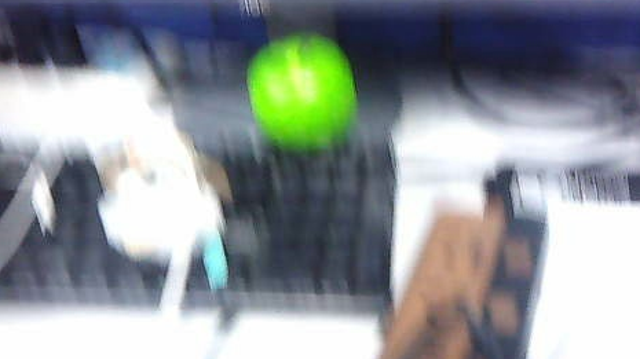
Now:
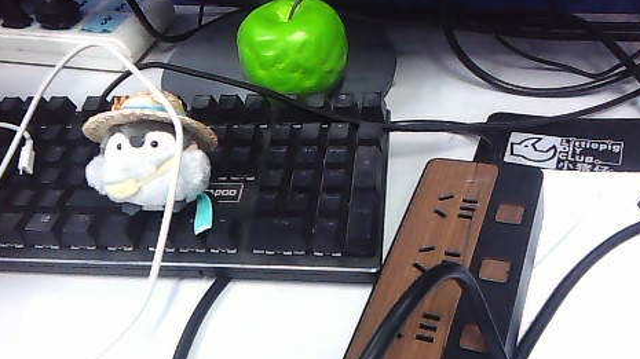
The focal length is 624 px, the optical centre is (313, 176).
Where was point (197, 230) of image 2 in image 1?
[209, 265]
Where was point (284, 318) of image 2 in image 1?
[295, 353]
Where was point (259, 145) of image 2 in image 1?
[269, 185]
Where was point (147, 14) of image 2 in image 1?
[159, 53]
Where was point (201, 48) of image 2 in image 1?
[212, 85]
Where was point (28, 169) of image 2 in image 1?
[44, 207]
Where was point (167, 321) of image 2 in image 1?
[179, 356]
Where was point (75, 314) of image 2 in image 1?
[88, 349]
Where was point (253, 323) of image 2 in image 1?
[265, 358]
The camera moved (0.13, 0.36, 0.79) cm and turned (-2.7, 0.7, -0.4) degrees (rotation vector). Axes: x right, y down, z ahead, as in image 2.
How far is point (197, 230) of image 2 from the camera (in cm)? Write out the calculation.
Match in image 1: (209, 265)
Lens distortion: small
Without the rotation = (209, 265) rotated by (2.7, -0.7, 0.4) degrees = (201, 235)
Parallax in y = 235 - 230 = 5 px, too small to triangulate
Estimated depth ≈ 35.4 cm
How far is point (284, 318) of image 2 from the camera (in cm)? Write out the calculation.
Match in image 1: (295, 353)
Lens distortion: small
Without the rotation = (295, 353) rotated by (2.7, -0.7, 0.4) degrees = (287, 322)
Parallax in y = 322 - 318 = 4 px, too small to triangulate
Estimated depth ≈ 35.3 cm
